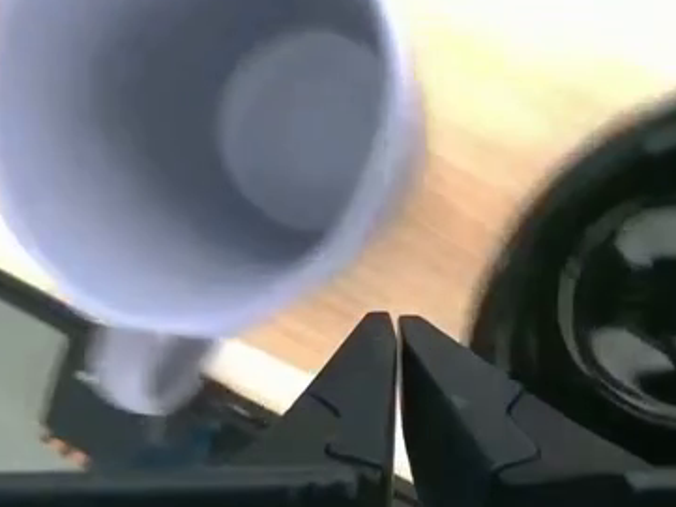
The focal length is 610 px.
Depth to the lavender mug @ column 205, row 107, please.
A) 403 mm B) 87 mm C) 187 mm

C

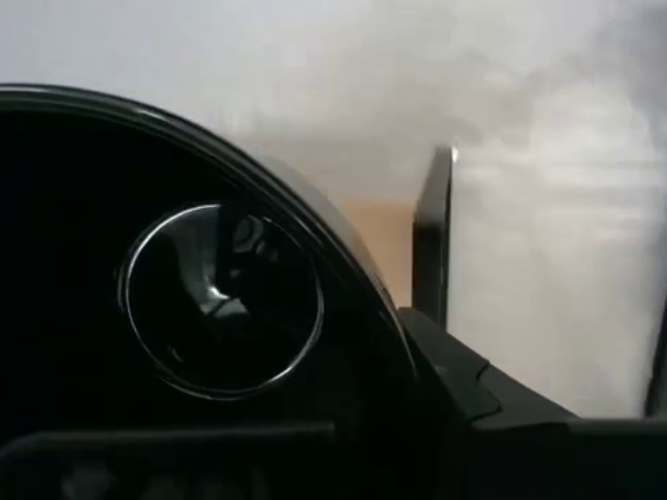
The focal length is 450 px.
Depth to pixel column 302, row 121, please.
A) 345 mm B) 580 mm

A

